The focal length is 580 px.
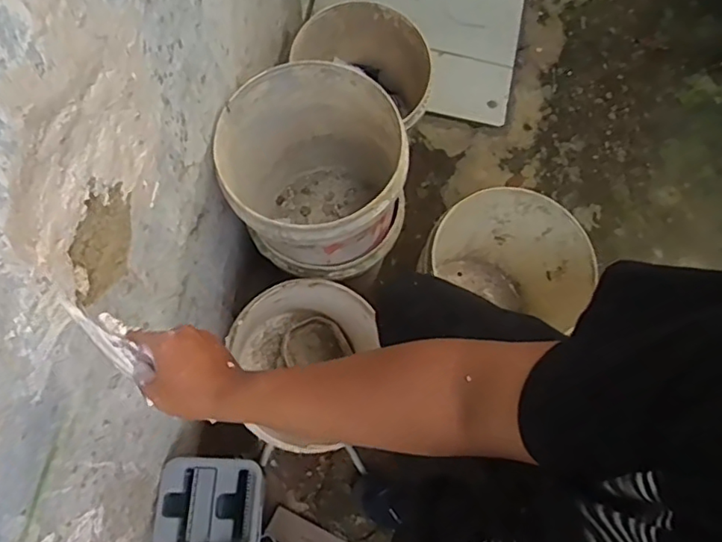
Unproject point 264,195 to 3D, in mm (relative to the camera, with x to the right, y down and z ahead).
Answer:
(-222, -173, 1352)

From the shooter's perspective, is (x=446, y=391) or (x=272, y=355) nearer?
(x=446, y=391)

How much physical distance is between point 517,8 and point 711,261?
96.3 cm

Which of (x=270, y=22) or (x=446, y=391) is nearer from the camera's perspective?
(x=446, y=391)

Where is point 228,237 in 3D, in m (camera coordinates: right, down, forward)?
(-0.281, -0.070, 1.238)

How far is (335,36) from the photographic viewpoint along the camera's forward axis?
1.416m

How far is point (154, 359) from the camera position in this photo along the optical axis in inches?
21.43

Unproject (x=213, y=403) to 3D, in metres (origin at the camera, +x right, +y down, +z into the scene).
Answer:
(-0.132, 0.119, 0.528)

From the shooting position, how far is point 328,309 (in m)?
1.388

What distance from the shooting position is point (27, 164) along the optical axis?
51.1 centimetres

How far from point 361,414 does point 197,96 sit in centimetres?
61.1

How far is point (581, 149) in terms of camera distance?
5.685ft

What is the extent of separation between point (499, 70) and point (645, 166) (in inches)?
20.57

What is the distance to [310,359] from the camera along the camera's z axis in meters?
1.480

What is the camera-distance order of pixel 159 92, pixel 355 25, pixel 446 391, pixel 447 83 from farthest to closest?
pixel 447 83 → pixel 355 25 → pixel 159 92 → pixel 446 391

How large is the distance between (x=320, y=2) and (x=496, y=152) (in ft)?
2.293

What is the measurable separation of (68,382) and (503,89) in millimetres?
1505

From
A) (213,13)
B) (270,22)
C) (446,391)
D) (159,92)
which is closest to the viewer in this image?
(446,391)

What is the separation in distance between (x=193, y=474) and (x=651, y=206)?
144.1cm

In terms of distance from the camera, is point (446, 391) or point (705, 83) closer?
point (446, 391)

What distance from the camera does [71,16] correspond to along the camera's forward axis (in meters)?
0.520

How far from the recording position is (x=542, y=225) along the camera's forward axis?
1198 mm

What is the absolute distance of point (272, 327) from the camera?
147.7 centimetres
